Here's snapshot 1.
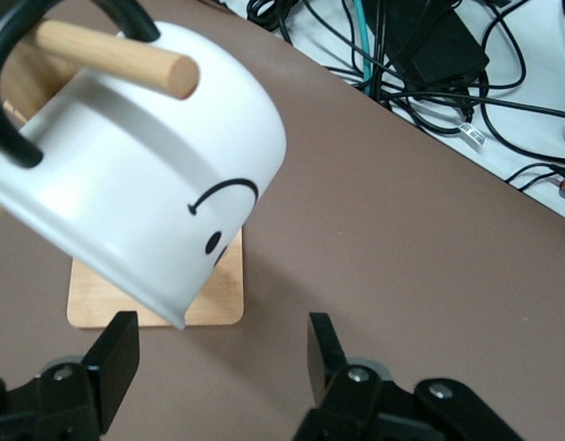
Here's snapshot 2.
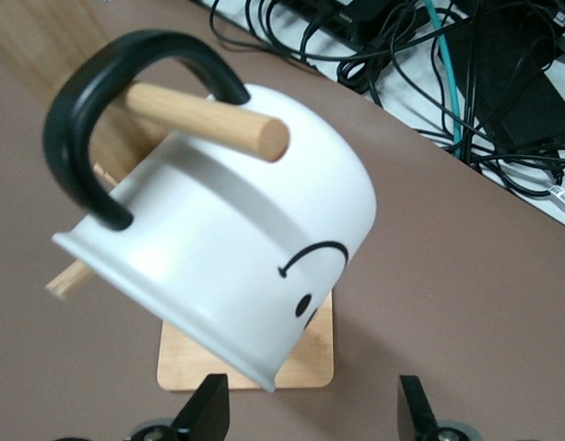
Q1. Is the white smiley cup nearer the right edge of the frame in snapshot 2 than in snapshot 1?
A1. yes

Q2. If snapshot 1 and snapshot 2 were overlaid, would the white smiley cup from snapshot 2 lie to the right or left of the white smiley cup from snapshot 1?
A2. right

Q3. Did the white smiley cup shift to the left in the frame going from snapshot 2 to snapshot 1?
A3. yes

